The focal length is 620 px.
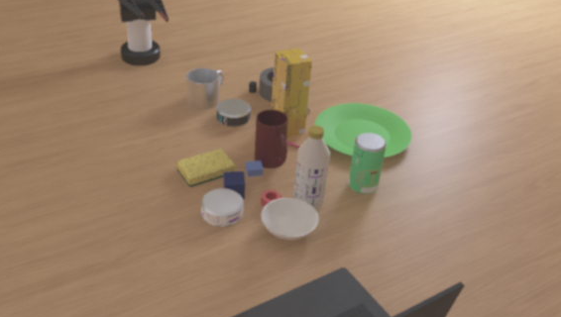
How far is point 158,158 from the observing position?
141.3cm

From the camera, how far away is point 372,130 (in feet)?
5.095

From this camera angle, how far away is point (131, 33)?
171.4 cm

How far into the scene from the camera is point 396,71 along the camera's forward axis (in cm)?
181.5

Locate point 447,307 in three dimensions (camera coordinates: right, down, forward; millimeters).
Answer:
(245, 219, 923)

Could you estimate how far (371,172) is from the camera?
1.317 meters

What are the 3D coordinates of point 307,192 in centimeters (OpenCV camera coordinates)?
(5.6, 7.0, 127.5)

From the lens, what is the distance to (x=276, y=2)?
2.171 m

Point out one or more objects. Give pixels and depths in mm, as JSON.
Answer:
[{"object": "can", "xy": [233, 112], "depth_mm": 1523}, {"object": "mug", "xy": [271, 138], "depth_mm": 1359}, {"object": "plate", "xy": [362, 121], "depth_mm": 1583}, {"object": "sponge", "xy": [204, 167], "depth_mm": 1357}]

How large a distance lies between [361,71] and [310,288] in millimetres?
856

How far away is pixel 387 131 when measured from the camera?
5.097 ft

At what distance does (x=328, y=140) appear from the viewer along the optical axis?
4.882 feet

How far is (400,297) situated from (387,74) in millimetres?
833

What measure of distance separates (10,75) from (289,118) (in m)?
0.782

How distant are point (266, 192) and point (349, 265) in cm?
24.2
